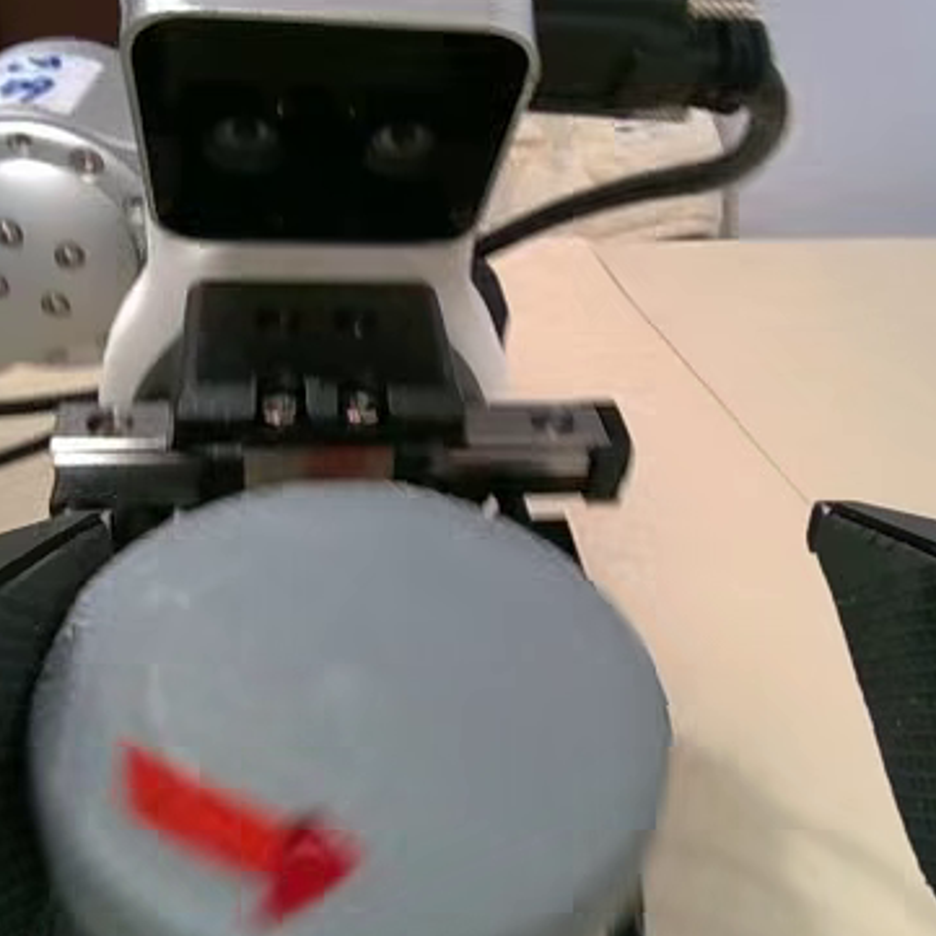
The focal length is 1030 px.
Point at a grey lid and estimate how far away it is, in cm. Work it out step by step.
Position in the image: (374, 657)
Edge pixels: (34, 745), (666, 730)
Size in the image = sqrt((666 - 34)^2 + (745 - 730)^2) = 632 px
Actual size ≈ 4.8 cm
Depth = focal length * actual size / size in the image = 1030 * 4.8 / 632 = 7.8 cm
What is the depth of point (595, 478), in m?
0.14
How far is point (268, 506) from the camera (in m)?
0.09
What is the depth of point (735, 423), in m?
0.51
